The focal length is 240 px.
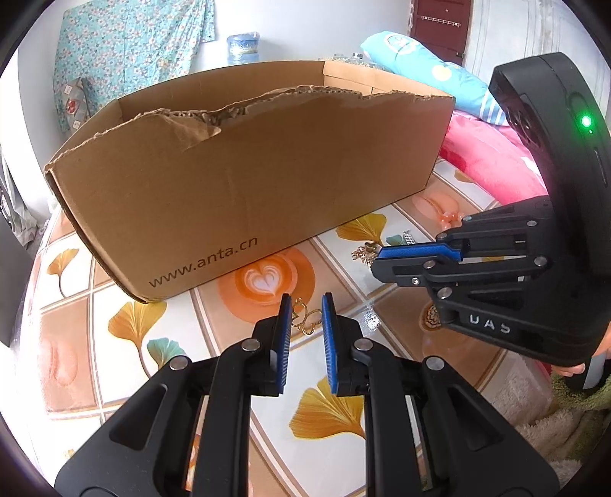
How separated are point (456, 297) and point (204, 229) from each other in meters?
0.127

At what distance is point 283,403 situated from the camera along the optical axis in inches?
3.96

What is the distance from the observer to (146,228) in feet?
0.312

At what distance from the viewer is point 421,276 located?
4.55 inches

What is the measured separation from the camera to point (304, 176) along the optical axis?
0.132 metres

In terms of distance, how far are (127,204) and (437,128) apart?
234mm

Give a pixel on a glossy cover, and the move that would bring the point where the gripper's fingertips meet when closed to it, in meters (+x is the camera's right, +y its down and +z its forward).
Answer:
[126, 329], offset (-0.122, 0.023, -0.015)

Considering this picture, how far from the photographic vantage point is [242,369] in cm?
6.5

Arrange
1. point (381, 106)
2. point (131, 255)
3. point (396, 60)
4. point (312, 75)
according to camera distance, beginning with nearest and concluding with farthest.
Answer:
point (131, 255), point (381, 106), point (312, 75), point (396, 60)

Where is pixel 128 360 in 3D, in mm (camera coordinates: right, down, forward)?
(-112, 74, 101)

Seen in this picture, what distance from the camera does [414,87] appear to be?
188 millimetres

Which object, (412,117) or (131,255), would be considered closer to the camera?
(131,255)

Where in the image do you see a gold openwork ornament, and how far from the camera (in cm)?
(306,317), 13.6 cm

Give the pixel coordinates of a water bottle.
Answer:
(243, 46)

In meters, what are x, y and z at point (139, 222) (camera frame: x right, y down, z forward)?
(-0.080, -0.010, 0.090)

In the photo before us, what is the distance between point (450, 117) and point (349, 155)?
0.132 meters

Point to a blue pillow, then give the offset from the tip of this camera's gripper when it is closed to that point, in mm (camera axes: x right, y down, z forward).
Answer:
(428,69), offset (342, -527, 331)

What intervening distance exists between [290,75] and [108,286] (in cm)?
32.9

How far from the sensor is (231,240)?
0.134m

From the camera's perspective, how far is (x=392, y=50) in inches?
20.11

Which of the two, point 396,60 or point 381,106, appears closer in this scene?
point 381,106

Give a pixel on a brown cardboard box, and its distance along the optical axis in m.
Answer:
[244,180], 0.111 m
